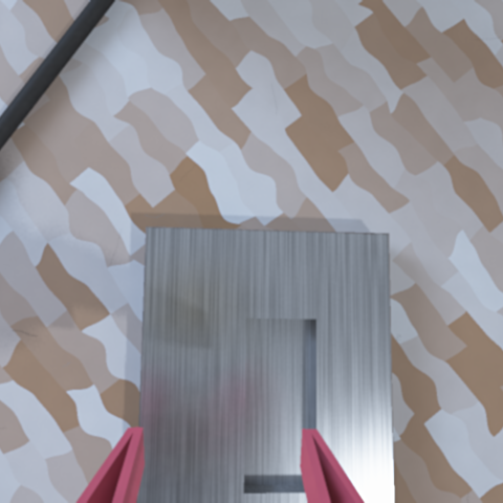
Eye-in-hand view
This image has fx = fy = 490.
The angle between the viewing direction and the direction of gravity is 9°.
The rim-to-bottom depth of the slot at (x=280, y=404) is 0.6 cm.
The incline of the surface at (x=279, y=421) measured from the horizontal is 0°.
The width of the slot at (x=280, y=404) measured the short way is 2.1 cm.
